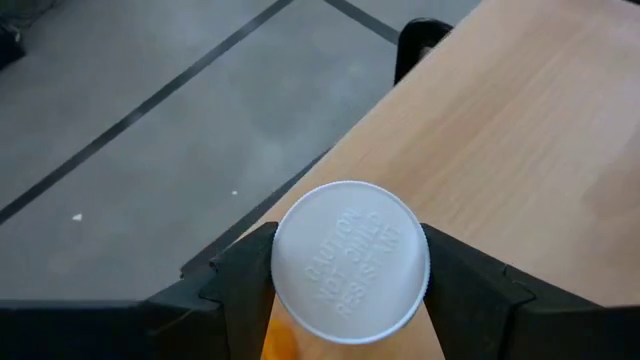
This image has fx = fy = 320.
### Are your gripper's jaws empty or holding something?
They are holding something.

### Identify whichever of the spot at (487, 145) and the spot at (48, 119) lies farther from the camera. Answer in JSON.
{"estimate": "spot at (48, 119)"}

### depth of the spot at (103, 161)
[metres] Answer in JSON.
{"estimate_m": 1.530}

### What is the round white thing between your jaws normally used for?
Closing a container.

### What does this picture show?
Your black gripper is holding an object with a round white cap by the edge of a light wooden surface, with a grey floor marked by dark lines below.

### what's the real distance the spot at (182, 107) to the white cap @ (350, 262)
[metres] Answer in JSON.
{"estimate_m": 1.700}

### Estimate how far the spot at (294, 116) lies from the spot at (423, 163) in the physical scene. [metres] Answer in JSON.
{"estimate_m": 1.333}

